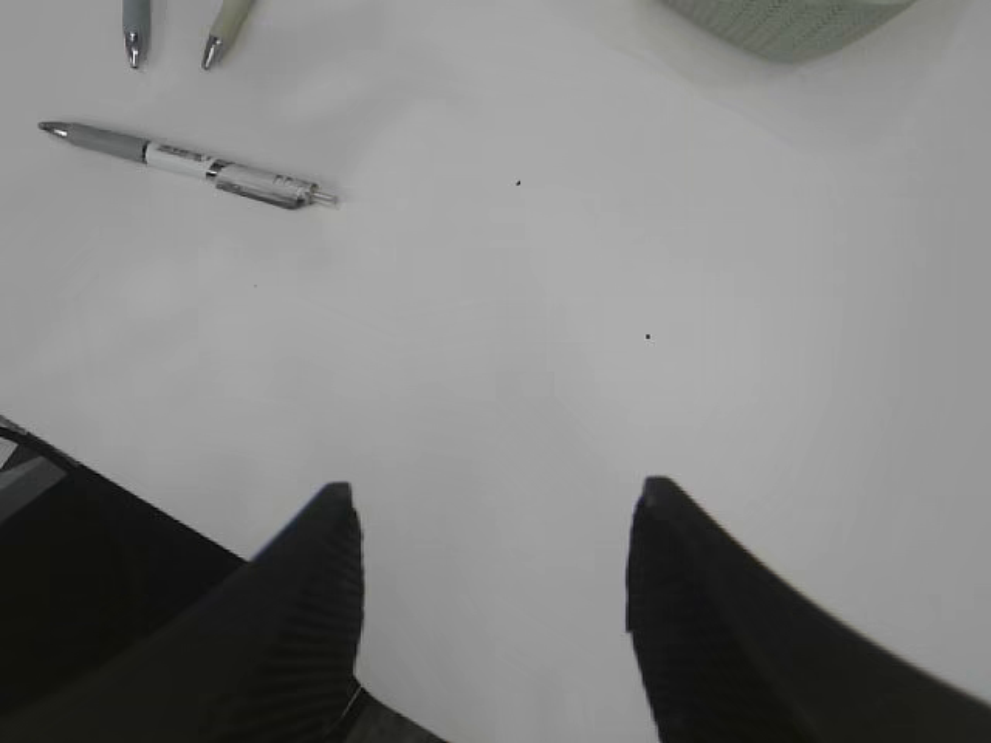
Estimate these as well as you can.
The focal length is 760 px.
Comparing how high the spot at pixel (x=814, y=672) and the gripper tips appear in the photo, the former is lower.
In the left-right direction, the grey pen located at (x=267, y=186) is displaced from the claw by 108 millimetres to the left.
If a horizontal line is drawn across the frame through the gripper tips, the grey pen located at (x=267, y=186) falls above it.
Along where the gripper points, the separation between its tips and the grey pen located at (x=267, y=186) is 287 millimetres.
